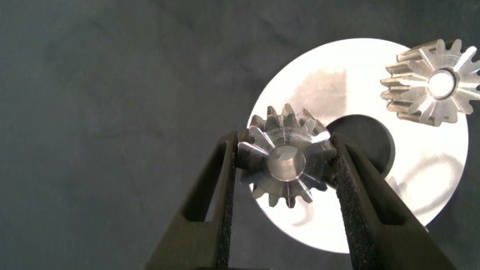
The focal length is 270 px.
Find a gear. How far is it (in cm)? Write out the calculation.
Location: (436, 79)
Edges: (428, 43), (440, 123)
Size in pixels = sqrt((440 - 428)^2 + (123 - 43)^2) = 81 px
True size: about 4.1 cm
Distance = focal length * true size / size in pixels = 270 * 4.1 / 81 = 13.7 cm
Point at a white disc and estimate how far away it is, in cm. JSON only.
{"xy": [328, 83], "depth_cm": 16.6}
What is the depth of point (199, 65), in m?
0.173
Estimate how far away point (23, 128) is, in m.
0.190
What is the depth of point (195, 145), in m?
0.184
